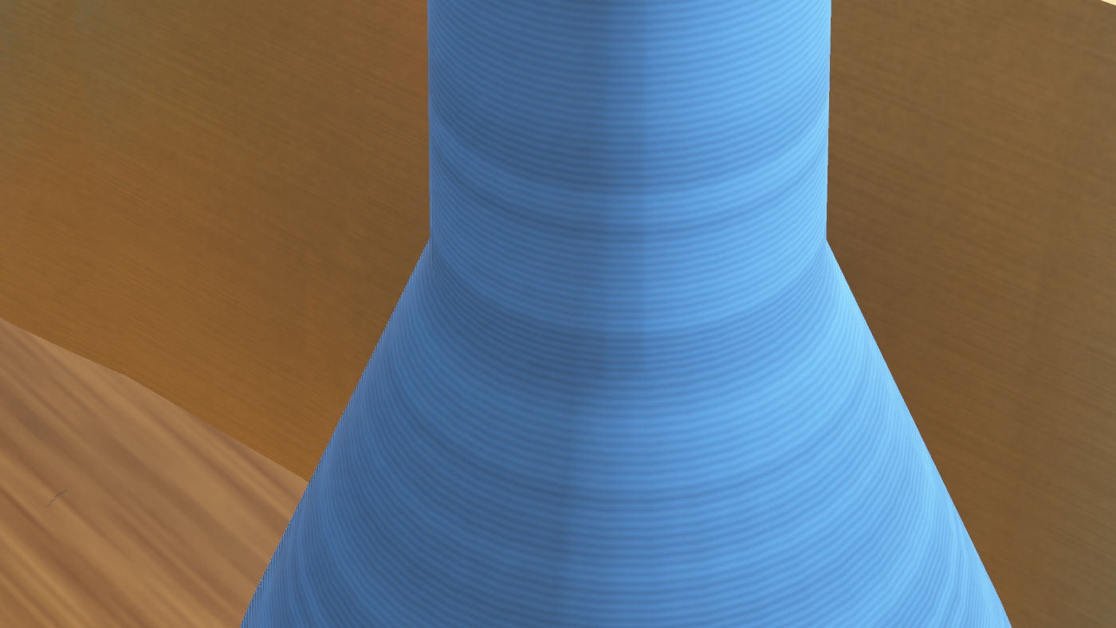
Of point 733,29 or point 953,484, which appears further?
point 953,484

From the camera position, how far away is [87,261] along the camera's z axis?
465 millimetres

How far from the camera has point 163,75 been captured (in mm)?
419

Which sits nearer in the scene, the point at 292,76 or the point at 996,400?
the point at 996,400

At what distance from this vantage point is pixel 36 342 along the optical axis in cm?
55.7

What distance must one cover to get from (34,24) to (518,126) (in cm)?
28.7

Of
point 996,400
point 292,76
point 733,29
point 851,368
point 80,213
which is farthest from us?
point 80,213

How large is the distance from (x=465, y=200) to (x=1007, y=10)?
139 millimetres

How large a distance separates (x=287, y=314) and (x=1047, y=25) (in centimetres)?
17.9

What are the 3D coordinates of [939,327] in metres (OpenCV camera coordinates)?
(0.053, 0.002, 0.329)

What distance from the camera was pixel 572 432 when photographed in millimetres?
180

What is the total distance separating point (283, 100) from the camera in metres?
0.400

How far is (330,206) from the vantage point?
40.5 centimetres

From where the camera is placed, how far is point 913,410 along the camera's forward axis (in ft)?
1.113

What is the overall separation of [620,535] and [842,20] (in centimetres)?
14.7

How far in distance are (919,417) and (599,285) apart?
0.568 ft

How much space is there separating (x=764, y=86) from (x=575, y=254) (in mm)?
19

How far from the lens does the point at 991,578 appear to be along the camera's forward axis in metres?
0.345

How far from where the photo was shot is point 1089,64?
0.293 meters

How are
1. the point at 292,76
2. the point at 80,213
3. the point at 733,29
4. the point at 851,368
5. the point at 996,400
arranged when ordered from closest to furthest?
the point at 733,29
the point at 851,368
the point at 996,400
the point at 292,76
the point at 80,213

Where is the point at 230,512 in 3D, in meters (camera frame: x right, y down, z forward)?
(-0.071, 0.043, 0.511)

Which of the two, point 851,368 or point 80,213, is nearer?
point 851,368

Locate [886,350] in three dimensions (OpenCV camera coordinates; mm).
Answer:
(47, 5, 337)
